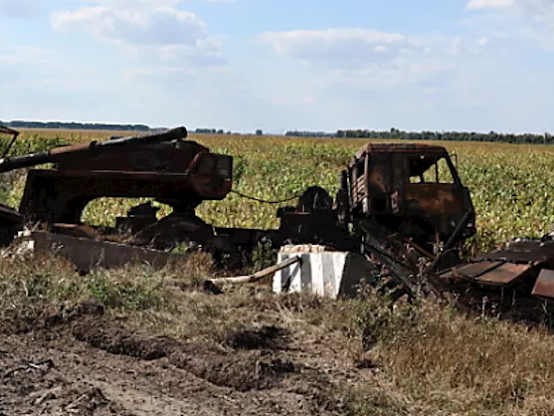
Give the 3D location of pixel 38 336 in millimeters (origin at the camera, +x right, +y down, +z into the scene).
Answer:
(-2097, 1131, 8124)

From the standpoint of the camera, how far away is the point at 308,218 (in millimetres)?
13551

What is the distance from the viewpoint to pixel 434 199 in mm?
12641

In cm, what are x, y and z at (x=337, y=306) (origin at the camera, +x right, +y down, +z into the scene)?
(61, 99, 949)

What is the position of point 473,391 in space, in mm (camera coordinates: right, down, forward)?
(1356, 1266, 6588)

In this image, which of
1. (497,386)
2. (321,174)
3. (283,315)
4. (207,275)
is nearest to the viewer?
(497,386)

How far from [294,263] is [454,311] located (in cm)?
260

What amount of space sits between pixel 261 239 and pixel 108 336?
589 centimetres

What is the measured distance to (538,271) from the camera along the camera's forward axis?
30.3ft

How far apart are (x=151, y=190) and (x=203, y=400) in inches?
308

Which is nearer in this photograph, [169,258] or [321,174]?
[169,258]

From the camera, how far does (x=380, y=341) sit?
26.2ft

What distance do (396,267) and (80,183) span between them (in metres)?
5.91

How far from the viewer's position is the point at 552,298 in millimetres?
8729

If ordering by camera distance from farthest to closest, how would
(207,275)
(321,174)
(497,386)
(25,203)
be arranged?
(321,174) > (25,203) > (207,275) > (497,386)

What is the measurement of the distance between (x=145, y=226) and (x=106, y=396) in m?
7.34

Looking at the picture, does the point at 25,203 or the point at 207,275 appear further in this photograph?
the point at 25,203

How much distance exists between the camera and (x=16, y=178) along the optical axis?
29160mm

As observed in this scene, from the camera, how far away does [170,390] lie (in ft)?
21.9

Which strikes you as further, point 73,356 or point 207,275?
point 207,275

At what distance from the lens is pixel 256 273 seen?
11757mm

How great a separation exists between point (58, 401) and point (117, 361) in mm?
1209

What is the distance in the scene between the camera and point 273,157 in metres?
39.3
